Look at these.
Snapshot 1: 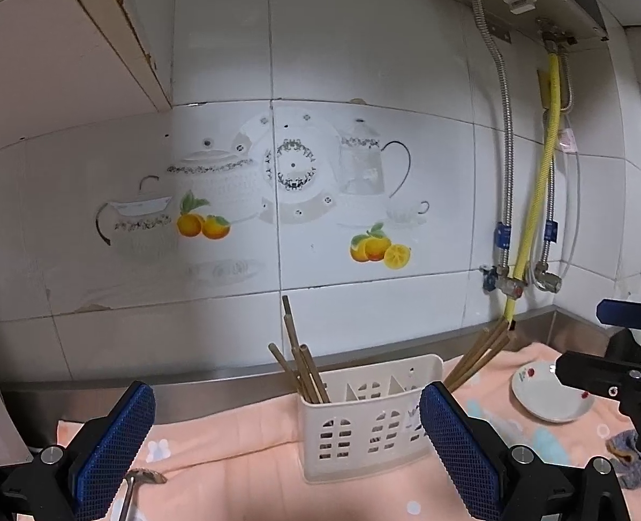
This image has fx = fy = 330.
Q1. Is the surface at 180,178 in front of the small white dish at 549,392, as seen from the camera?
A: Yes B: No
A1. A

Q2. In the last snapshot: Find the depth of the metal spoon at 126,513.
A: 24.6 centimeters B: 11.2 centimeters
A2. A

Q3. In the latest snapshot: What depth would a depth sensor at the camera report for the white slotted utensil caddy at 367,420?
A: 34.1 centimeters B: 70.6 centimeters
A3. A

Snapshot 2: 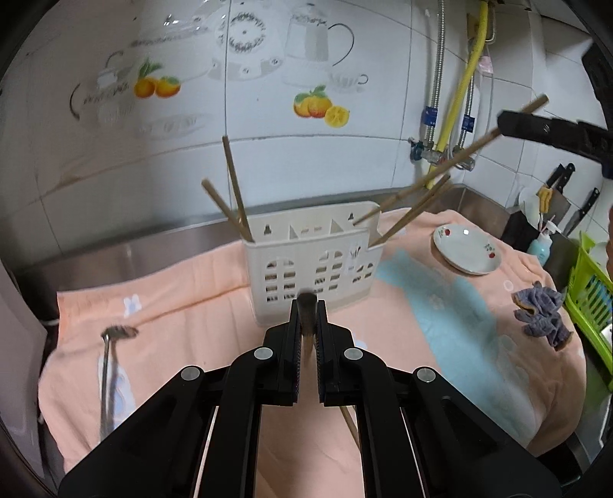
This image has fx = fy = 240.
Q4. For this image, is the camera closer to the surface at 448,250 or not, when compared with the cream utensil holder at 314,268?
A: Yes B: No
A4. B

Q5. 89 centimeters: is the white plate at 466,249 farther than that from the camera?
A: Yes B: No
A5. B

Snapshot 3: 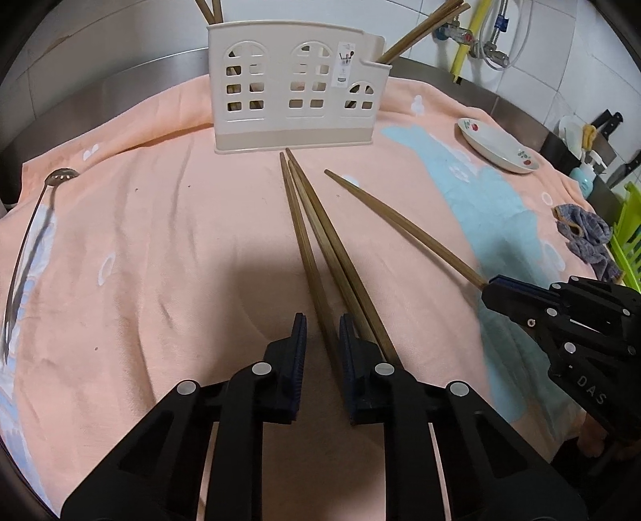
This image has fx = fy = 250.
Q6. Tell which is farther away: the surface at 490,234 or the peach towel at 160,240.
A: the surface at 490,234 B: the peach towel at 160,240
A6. A

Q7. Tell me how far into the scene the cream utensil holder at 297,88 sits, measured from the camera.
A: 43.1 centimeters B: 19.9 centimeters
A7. B

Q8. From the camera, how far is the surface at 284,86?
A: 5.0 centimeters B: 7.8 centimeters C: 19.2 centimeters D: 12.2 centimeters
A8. C

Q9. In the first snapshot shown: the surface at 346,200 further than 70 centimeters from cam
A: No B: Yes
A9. A

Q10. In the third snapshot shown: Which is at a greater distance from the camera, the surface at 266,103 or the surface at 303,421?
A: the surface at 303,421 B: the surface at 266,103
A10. B

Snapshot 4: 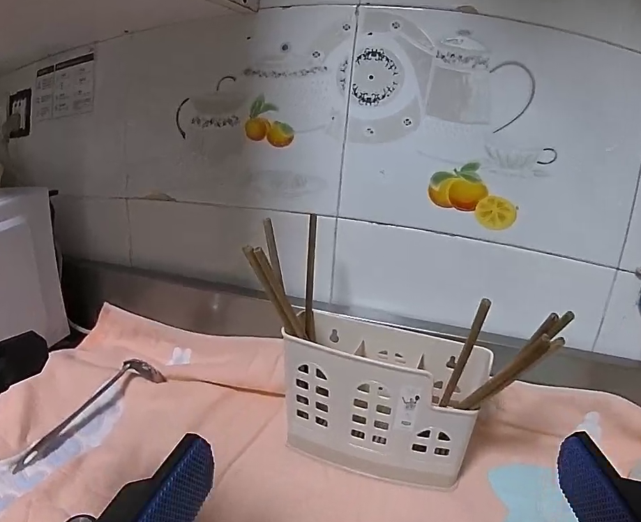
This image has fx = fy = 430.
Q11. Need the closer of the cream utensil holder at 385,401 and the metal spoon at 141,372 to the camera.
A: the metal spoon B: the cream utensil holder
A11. B

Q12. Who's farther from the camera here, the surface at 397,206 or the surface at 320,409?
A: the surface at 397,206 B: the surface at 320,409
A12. A

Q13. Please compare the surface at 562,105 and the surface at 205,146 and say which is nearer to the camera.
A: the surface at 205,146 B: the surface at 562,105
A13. B

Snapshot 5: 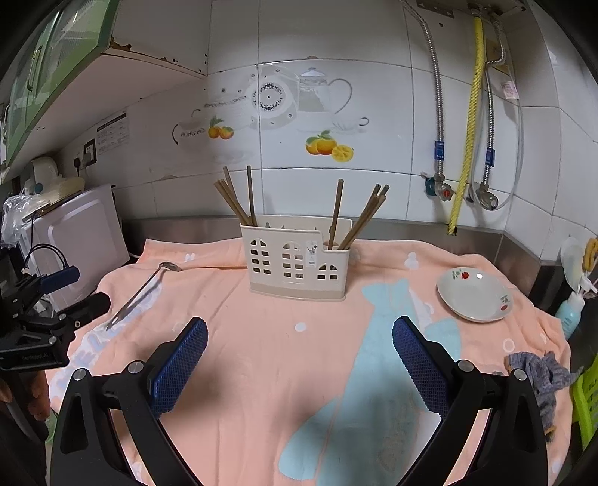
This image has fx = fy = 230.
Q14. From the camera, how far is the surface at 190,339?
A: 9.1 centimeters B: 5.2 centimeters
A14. A

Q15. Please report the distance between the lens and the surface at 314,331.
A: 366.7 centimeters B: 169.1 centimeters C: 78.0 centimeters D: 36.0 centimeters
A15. D

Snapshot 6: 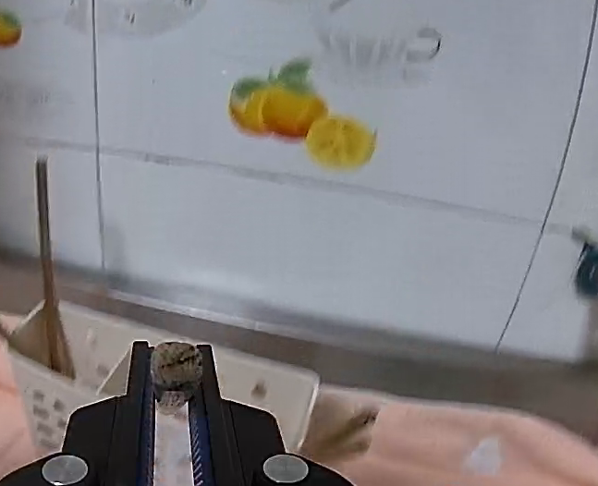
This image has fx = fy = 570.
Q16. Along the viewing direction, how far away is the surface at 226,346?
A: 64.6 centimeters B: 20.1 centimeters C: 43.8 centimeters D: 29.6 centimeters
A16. C

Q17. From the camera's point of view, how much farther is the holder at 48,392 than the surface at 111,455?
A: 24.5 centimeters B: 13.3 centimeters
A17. A

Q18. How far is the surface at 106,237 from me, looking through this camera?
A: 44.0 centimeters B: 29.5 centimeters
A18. A

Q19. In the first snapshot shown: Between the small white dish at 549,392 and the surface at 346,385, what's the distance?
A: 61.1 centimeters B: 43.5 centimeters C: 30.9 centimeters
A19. B

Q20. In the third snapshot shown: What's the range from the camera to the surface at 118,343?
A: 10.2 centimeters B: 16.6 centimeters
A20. A

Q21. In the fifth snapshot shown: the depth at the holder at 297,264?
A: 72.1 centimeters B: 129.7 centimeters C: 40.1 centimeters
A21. C

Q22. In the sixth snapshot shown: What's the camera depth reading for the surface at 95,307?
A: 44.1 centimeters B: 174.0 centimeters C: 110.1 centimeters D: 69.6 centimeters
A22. A

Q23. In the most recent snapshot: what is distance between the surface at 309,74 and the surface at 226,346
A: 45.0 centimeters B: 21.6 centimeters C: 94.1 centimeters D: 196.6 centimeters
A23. B

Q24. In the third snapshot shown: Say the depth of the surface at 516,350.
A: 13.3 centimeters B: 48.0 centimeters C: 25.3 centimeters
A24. A

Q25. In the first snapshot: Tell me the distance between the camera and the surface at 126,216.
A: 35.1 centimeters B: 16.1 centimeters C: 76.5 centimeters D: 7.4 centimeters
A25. A

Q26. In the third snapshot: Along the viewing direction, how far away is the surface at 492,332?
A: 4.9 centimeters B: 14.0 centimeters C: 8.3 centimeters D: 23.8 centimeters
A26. B

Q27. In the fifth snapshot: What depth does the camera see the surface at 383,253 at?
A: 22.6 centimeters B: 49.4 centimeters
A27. B

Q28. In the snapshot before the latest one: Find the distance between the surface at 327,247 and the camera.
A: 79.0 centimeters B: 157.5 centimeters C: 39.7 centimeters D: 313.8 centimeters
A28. C

